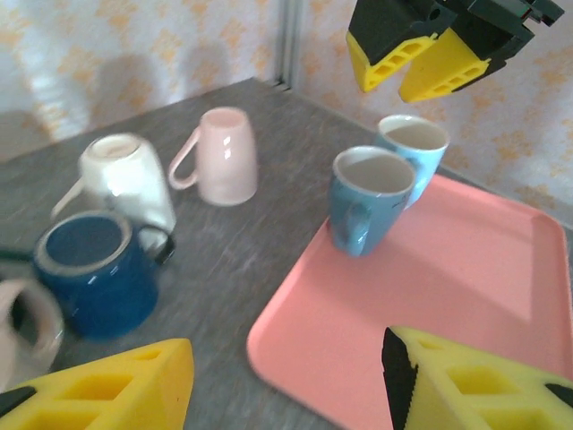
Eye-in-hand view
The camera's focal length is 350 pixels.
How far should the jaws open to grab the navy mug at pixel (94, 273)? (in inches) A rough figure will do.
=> Approx. 4 in.
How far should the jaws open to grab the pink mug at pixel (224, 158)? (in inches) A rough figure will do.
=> Approx. 4 in.
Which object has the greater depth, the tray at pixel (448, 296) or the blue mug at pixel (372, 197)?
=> The tray.
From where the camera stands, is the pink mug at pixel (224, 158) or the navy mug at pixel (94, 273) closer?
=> The navy mug.
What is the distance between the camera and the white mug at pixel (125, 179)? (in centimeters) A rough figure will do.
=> Approx. 33 cm.
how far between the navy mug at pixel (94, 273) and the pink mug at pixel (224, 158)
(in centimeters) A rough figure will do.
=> Approx. 20 cm.
